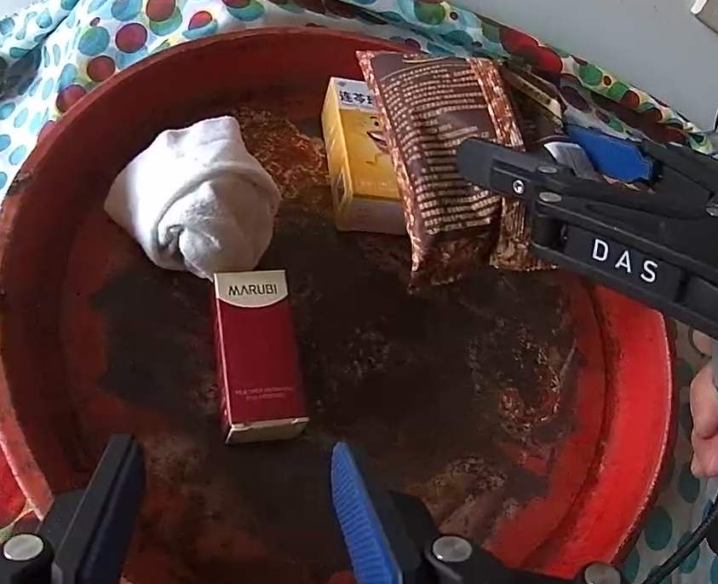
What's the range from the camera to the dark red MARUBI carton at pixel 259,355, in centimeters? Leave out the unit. 19
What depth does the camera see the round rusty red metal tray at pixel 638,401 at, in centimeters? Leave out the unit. 25
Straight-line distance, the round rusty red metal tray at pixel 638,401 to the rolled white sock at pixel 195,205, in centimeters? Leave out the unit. 24
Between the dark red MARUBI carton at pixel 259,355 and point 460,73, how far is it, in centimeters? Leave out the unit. 15
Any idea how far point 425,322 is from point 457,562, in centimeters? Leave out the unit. 18
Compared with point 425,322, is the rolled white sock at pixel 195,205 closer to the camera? Yes.
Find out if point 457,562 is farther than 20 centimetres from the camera No.
